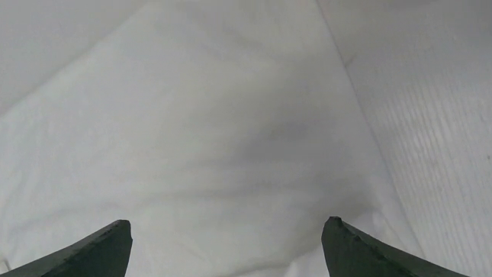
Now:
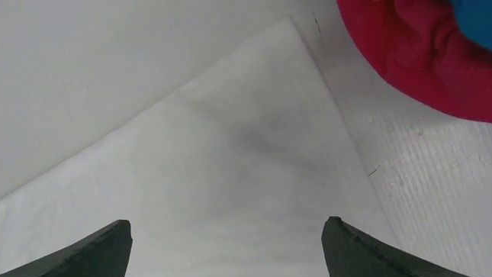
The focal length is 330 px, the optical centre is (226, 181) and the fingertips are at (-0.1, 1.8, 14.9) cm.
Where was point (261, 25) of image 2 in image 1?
out of view
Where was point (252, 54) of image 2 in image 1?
out of view
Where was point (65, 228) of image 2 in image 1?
[57, 144]
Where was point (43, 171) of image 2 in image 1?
[35, 86]
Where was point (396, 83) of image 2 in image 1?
out of view
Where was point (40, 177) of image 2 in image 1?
[33, 93]
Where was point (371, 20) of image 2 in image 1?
out of view
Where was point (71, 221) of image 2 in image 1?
[62, 137]
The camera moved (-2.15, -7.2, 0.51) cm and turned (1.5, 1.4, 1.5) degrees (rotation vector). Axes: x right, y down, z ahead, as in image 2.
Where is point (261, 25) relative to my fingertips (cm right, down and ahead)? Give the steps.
In image 1: out of view, so can't triangulate
Depth by eye ≈ 23.9 cm
Right of the camera = (x - centre x) × depth / focal length = (261 - 226) × 23.9 / 330 = 2.5 cm
Down from the camera = (y - centre y) × depth / focal length = (25 - 181) × 23.9 / 330 = -11.3 cm
From the fingertips = (right, down, depth) - fingertips = (2.5, -11.3, 23.9) - (-0.1, 1.8, 14.9) = (2.6, -13.1, 9.0) cm
Is that point where the fingertips would close? no
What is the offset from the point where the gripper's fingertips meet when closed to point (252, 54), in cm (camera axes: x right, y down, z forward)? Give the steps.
In image 1: out of view, so can't triangulate
Depth by eye ≈ 24.4 cm
Right of the camera = (x - centre x) × depth / focal length = (252 - 226) × 24.4 / 330 = 1.9 cm
Down from the camera = (y - centre y) × depth / focal length = (54 - 181) × 24.4 / 330 = -9.4 cm
From the fingertips = (right, down, depth) - fingertips = (1.9, -9.4, 24.4) - (-0.1, 1.8, 14.9) = (2.0, -11.2, 9.5) cm
Is that point where the fingertips would close? no
